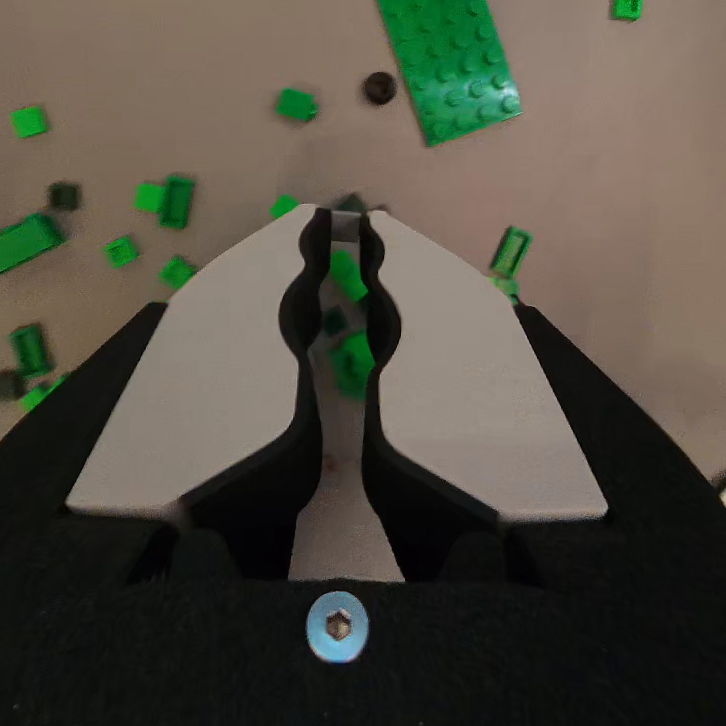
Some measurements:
Which sits closer to the camera, the spot at (383, 82) or the spot at (151, 314), in this frame?
the spot at (151, 314)
I want to know how far the spot at (361, 22) is from the camera.
15.2 centimetres
If you measured straight from the spot at (383, 82) to the spot at (644, 618) with a ruler, what would you get?
14.7 centimetres
Tell me how far into the scene the spot at (208, 512) sits, measured from the camera.
6.8 centimetres
how much further is the spot at (478, 132) than the spot at (644, 618) from the cam
10.4 centimetres
